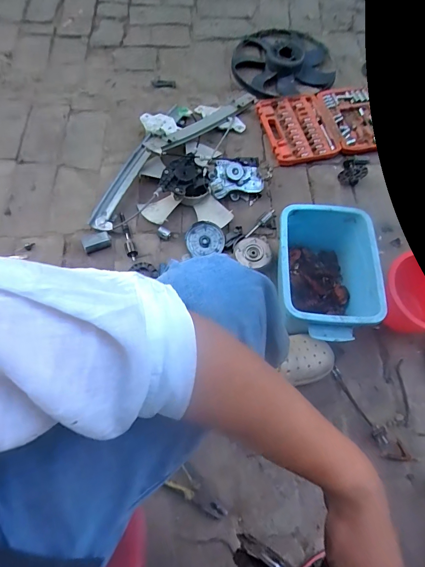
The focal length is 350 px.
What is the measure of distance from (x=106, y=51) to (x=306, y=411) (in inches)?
49.54

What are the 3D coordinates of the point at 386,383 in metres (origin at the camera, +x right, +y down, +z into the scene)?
(0.376, 0.215, 0.747)

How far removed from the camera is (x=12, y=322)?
6.67 inches

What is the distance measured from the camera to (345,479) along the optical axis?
0.262 metres

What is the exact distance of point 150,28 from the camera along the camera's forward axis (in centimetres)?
110.9

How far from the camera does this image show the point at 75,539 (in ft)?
1.074

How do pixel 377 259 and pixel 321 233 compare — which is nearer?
pixel 377 259

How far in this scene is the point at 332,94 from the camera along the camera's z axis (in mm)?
1035

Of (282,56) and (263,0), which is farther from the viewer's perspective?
(263,0)

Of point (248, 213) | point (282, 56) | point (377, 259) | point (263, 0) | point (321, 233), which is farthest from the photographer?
point (263, 0)

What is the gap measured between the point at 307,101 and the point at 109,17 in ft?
2.402

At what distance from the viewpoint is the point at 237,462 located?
682 millimetres

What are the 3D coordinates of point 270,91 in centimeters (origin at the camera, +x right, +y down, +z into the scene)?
(17.4, -57.9, 104.2)

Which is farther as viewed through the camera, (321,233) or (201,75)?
(201,75)

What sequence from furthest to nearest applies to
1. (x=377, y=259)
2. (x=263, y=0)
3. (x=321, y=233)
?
1. (x=263, y=0)
2. (x=321, y=233)
3. (x=377, y=259)

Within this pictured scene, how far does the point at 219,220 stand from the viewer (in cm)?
87.3

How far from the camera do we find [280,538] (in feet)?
2.098

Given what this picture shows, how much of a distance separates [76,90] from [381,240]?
101.8 centimetres

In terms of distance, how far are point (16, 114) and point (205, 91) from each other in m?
0.598

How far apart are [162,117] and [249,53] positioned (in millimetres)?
408

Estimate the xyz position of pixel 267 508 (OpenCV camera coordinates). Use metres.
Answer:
(0.104, 0.425, 0.652)

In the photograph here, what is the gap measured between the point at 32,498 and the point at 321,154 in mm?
975

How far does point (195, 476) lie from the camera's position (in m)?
0.661
